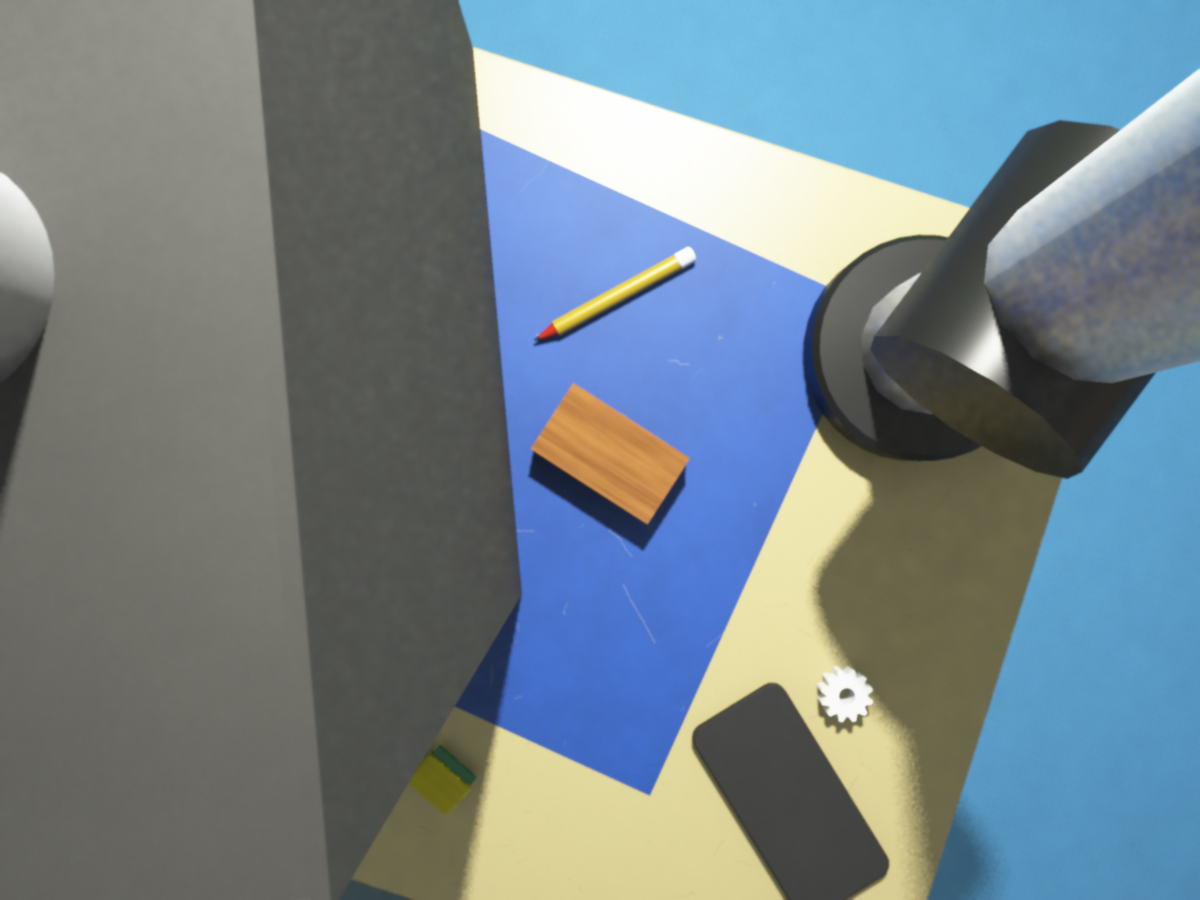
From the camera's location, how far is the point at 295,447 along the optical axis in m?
0.192

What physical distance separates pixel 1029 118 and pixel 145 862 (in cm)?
146.5

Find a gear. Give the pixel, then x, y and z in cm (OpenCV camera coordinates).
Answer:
(851, 701), at (16.0, 16.0, 63.6)

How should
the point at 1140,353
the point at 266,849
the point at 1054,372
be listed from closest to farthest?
the point at 266,849 < the point at 1140,353 < the point at 1054,372

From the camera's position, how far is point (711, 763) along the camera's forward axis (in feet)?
2.095

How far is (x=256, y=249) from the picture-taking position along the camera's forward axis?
0.623ft

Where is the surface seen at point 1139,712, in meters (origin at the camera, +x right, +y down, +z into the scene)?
(0.734, 0.357, 1.364)

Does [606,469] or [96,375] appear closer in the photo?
[96,375]

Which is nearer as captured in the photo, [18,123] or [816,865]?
[18,123]

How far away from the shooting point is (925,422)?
61.4 cm

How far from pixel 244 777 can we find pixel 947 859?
4.535 ft

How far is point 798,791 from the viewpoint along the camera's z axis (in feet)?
2.094

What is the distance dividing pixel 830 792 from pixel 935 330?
0.348m

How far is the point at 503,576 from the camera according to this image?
1.785 ft

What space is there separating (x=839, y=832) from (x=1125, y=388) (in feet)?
1.172

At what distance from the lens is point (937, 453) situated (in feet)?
2.014

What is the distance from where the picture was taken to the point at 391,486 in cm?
27.6

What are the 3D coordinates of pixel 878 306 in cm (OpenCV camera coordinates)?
(16.7, -8.6, 60.0)

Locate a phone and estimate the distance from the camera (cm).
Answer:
(789, 797), 63.8 cm
